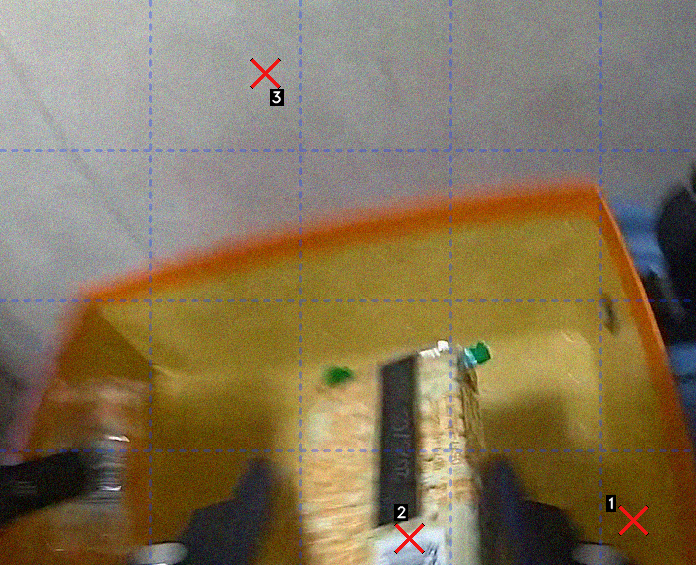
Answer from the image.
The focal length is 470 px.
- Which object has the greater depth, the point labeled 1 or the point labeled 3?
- The point labeled 3
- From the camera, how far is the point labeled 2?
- About 0.081 m
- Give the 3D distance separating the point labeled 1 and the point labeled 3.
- About 0.301 m
